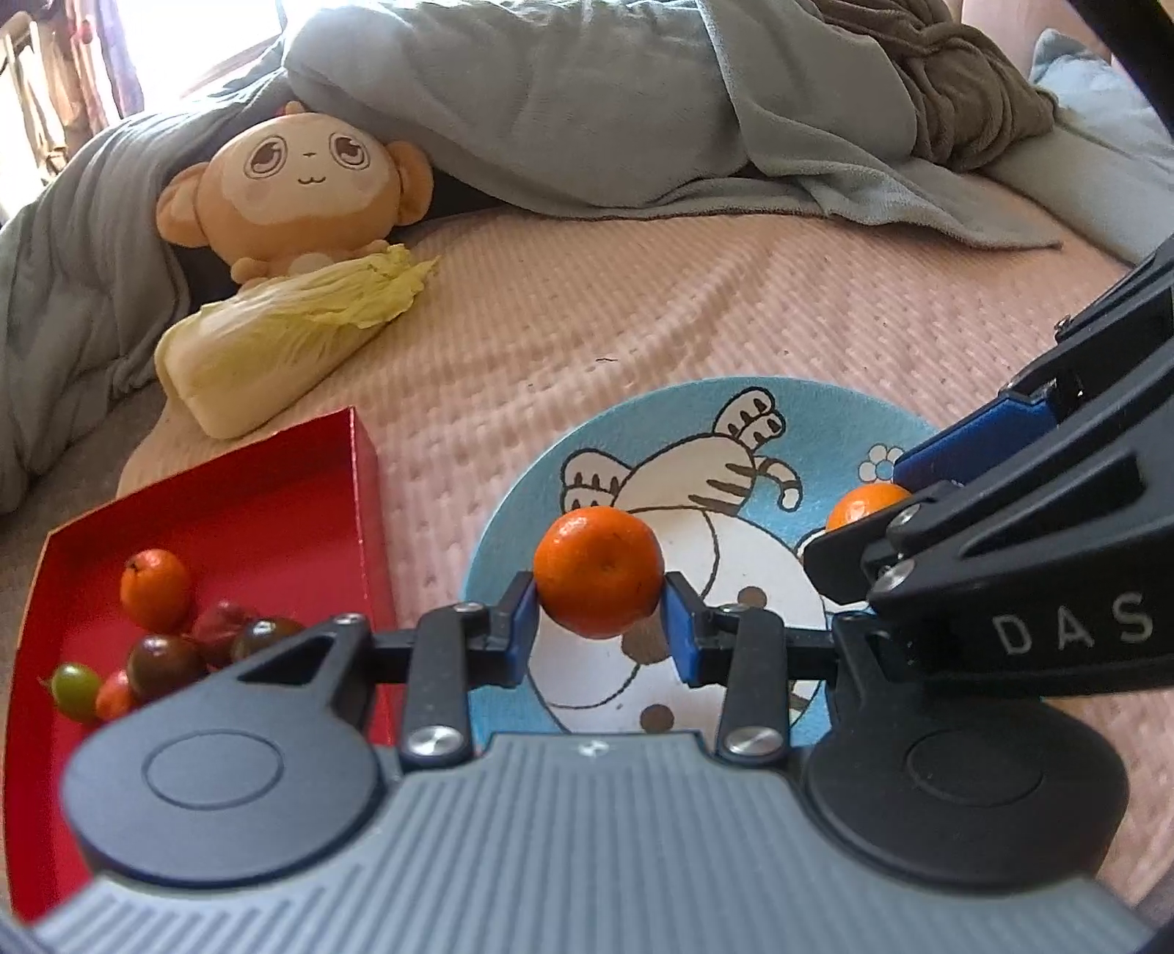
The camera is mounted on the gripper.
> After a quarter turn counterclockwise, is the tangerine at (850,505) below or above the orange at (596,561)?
above
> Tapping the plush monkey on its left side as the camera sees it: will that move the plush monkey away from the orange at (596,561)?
no
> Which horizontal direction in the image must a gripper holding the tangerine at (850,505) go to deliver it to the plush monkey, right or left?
left
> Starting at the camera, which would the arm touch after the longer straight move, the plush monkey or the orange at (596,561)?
the plush monkey
